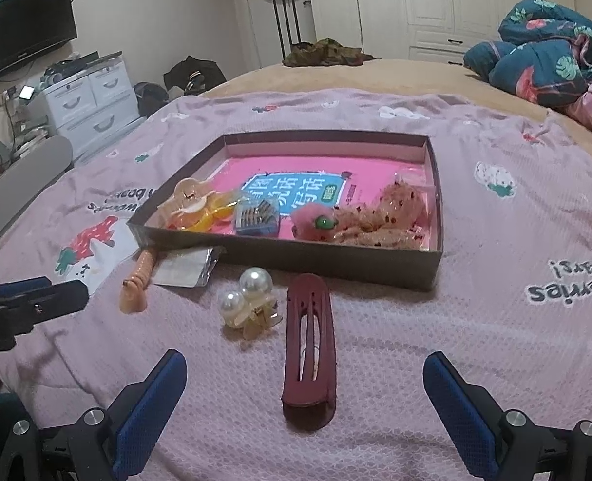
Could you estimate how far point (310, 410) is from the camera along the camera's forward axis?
152 mm

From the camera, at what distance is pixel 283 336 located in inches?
7.90

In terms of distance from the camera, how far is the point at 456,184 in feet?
1.013

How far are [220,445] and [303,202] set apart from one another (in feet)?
0.818

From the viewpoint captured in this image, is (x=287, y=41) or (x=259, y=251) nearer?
(x=259, y=251)

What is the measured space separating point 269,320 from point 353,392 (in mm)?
80

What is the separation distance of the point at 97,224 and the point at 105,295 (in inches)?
6.95

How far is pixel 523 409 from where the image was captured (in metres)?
0.119

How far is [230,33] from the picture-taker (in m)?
2.678

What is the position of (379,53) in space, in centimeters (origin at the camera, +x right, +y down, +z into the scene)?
(70.5, -165.7, 217.4)

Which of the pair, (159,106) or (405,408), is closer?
(405,408)

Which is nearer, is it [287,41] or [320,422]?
[320,422]

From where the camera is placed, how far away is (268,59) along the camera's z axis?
3067 mm

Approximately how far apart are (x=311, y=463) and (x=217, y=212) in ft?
0.844

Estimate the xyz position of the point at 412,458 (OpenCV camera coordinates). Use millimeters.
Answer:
(61, 112, 116)

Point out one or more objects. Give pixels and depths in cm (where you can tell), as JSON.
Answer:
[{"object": "pink bedspread", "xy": [478, 342], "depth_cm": 16.5}, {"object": "long maroon hair clip", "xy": [309, 342], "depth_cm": 18.9}, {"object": "shallow box", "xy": [430, 168]}, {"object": "dotted scrunchie", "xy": [381, 218], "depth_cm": 24.6}]

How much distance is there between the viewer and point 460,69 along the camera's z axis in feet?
3.881

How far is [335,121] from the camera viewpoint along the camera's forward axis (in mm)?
493
